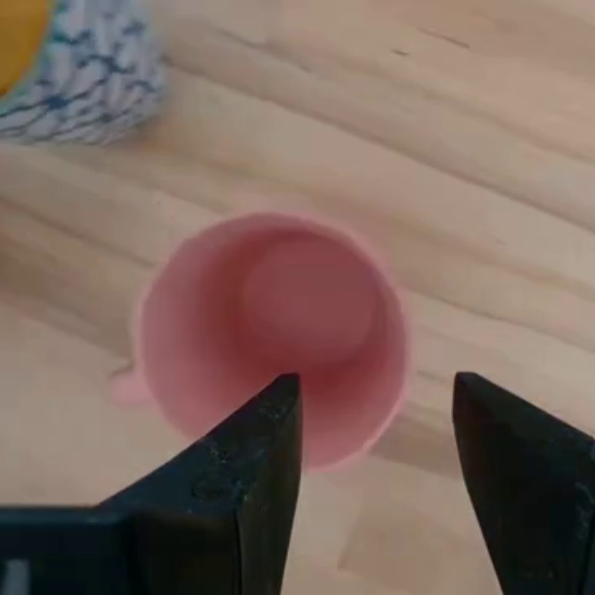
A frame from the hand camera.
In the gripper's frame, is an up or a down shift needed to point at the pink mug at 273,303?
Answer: Down.
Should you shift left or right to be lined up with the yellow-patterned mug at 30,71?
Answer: Left.
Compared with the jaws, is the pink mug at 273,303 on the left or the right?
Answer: Left.
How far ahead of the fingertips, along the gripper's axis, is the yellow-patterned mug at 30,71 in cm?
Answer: Approx. 7.7 centimeters.
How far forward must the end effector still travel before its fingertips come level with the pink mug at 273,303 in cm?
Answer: Approx. 15.4 centimeters.
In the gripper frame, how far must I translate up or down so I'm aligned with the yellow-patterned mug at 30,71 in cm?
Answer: Up 6.4 centimeters.
